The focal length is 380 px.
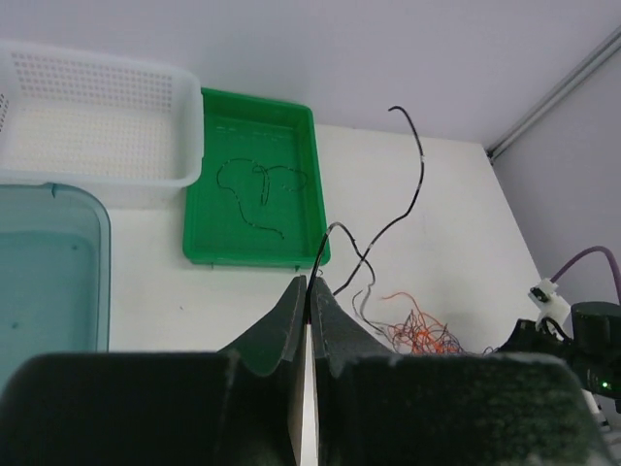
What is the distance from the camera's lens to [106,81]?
0.701m

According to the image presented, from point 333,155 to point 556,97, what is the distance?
574 millimetres

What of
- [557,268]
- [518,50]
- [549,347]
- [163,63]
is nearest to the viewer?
[549,347]

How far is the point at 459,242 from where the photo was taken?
863 mm

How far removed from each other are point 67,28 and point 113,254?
377 millimetres

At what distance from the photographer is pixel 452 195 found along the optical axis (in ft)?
3.048

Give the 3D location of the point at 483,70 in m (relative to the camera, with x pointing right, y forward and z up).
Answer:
(0.404, 0.817, 0.375)

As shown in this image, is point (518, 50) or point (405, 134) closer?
point (518, 50)

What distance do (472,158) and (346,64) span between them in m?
0.476

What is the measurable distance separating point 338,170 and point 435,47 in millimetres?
314

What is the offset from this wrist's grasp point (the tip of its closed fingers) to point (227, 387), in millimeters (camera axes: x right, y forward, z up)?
(-4, -118, 5)

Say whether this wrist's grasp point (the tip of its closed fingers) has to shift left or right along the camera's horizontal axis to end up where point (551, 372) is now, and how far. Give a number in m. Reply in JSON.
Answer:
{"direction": "right", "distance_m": 0.023}

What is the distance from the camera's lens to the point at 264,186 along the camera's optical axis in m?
0.769

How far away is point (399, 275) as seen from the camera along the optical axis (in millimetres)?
769

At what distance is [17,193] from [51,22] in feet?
0.938

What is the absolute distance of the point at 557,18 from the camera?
721 millimetres

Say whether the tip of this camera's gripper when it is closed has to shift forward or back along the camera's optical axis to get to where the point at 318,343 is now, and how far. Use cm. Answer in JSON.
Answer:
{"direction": "back", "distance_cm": 6.7}

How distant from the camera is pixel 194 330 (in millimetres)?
606

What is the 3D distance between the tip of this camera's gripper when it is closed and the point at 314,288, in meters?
0.025

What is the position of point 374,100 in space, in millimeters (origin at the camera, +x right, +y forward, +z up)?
(168, 859, 320)

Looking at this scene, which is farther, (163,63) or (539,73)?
(539,73)

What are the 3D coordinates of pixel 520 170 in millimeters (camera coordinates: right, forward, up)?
(604, 1019, 194)

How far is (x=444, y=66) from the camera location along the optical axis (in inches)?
31.24

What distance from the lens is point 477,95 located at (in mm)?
886

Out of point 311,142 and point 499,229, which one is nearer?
point 311,142

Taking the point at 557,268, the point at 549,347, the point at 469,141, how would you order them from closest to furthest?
the point at 549,347, the point at 557,268, the point at 469,141

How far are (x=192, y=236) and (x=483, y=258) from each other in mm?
646
